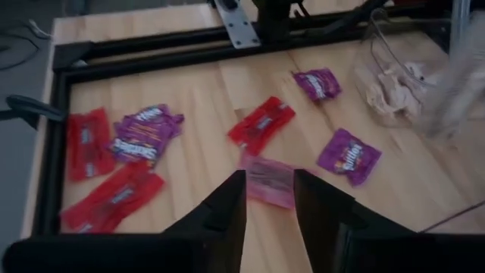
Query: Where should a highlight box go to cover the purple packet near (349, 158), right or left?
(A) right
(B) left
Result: A
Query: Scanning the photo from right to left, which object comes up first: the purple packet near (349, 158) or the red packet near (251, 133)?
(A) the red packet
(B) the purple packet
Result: B
